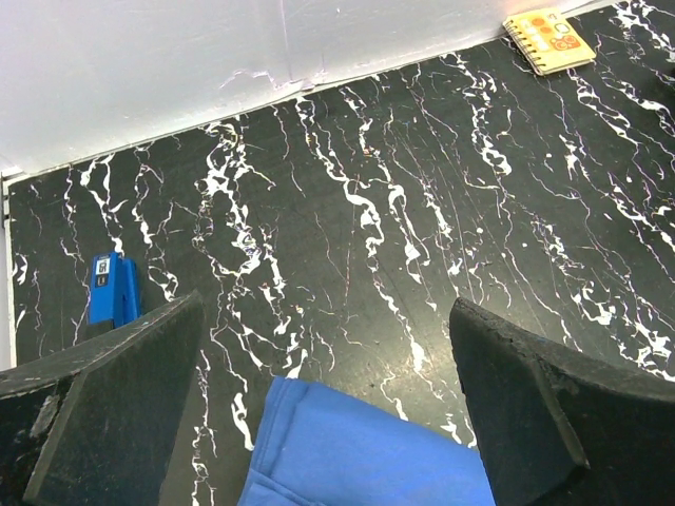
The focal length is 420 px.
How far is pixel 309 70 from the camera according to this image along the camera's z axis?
0.525 metres

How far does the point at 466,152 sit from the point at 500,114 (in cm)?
7.5

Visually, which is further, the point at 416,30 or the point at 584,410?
the point at 416,30

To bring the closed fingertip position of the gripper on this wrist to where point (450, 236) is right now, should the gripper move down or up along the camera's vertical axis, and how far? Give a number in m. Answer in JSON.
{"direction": "up", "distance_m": 0.040}

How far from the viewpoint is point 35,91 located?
42.9 cm

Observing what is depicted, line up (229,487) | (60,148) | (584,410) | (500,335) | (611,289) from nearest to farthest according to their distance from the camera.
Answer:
(584,410), (500,335), (229,487), (611,289), (60,148)

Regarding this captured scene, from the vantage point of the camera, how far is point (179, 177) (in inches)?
19.41

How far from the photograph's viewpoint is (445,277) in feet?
1.409

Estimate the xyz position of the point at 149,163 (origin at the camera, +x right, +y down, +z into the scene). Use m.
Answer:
(-0.221, -0.112, 0.503)

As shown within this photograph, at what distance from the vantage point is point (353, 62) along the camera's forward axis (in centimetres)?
53.8

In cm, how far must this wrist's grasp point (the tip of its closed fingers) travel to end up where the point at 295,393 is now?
21.2

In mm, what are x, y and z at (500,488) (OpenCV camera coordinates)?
(44, 60, 105)

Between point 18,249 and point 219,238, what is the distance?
23.2cm

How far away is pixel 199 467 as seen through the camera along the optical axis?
14.48 inches

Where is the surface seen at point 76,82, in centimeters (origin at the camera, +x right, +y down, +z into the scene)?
(-27.0, -18.5, 43.6)

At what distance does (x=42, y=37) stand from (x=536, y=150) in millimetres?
534

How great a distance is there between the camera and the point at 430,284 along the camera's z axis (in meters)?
0.428

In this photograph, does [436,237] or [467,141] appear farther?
[467,141]

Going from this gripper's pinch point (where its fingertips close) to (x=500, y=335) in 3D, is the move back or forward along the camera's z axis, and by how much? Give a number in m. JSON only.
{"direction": "back", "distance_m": 0.043}

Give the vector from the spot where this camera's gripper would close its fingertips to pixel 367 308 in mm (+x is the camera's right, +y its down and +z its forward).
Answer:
(40, 34, 271)

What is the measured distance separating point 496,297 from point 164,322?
0.372 metres

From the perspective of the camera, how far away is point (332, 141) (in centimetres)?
50.6

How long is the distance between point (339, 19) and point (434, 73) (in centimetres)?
14.7

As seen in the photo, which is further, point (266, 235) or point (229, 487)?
point (266, 235)

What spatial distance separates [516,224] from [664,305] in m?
0.161

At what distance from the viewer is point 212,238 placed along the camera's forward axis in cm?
45.9

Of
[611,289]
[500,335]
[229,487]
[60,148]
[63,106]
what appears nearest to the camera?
[500,335]
